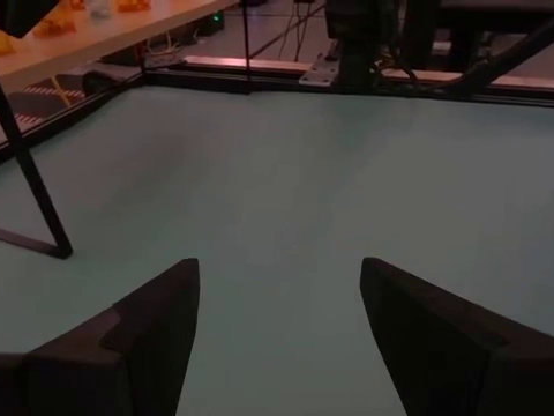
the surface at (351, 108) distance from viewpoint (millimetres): 551
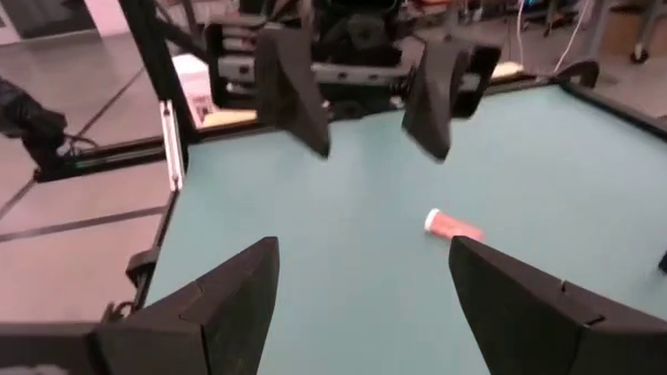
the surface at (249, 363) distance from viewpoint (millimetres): 80
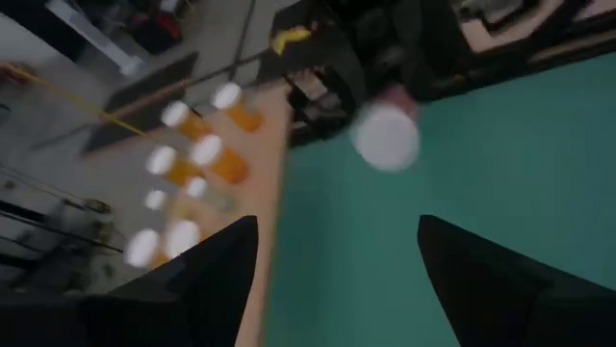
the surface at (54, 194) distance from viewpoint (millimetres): 3043
